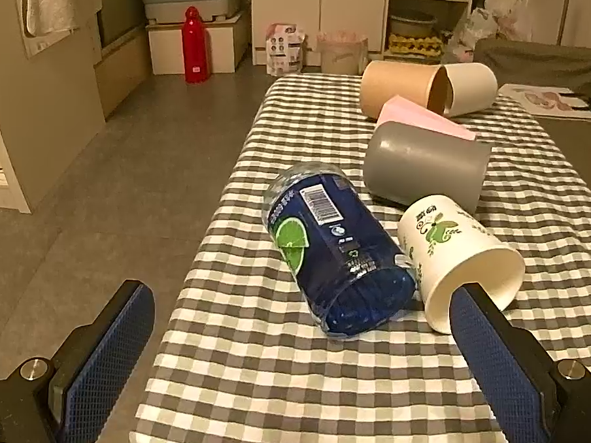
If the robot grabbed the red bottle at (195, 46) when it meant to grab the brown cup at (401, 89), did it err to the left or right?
Left.

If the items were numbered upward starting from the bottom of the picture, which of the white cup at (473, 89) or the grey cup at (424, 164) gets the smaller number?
The grey cup.

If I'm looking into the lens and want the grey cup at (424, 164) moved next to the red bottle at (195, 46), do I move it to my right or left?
Right.

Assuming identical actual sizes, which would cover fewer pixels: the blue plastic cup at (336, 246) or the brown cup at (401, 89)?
The brown cup.

